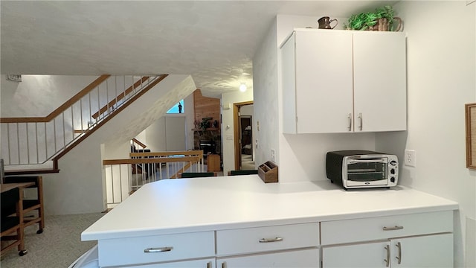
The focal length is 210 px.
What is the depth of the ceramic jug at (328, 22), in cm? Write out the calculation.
Edge pixels: (317, 22), (338, 22)
True span: about 15.8 cm
Span in the image = 338 - 317 = 21 px
Distance = focal length * true span / span in the image = 210 * 15.8 / 21 = 158.0 cm
